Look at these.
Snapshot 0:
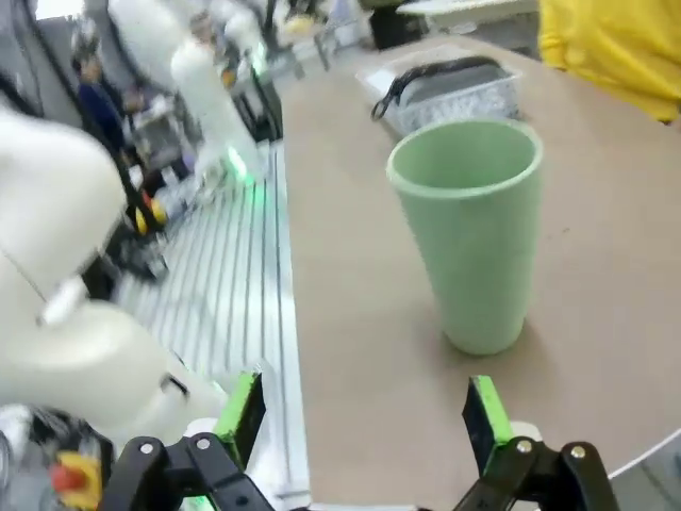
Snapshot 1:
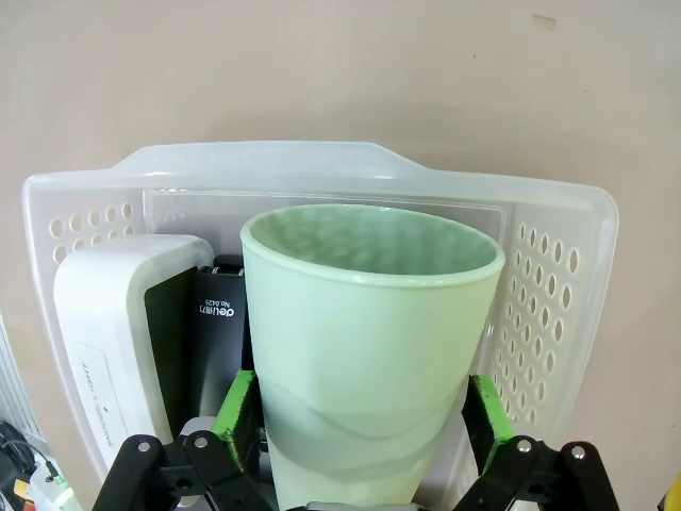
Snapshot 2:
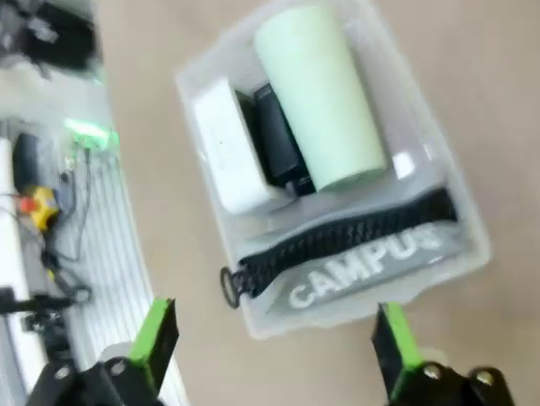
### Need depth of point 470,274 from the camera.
About 292 mm.

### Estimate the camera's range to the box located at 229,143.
341 mm.

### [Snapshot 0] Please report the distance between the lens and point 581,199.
I'd say 318 mm.

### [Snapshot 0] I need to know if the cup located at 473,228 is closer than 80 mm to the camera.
No

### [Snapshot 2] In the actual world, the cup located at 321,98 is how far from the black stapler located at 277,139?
Looks like 58 mm.

